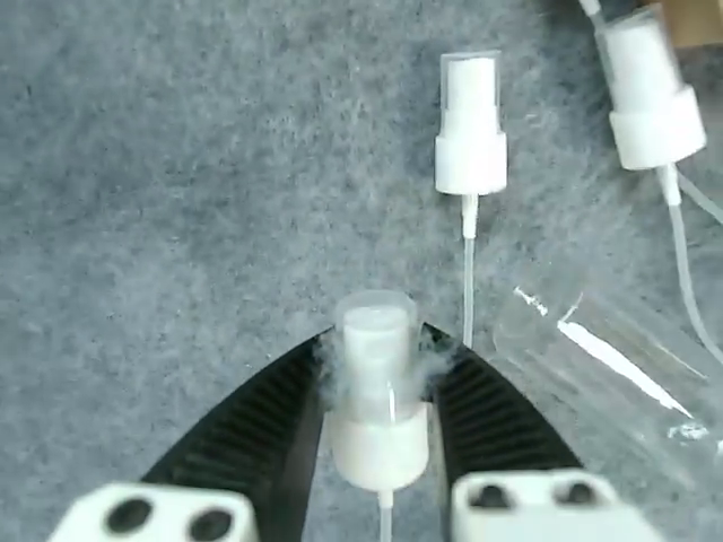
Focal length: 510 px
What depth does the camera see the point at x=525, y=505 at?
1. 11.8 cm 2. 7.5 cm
2.
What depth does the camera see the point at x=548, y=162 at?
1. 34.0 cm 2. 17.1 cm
2.
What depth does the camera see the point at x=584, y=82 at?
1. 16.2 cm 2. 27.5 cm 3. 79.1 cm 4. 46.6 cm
1.
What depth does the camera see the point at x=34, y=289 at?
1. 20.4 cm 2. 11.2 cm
1.
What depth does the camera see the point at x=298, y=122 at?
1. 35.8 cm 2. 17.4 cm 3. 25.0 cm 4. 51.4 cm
2.
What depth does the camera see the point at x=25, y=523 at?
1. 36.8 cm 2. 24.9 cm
2.
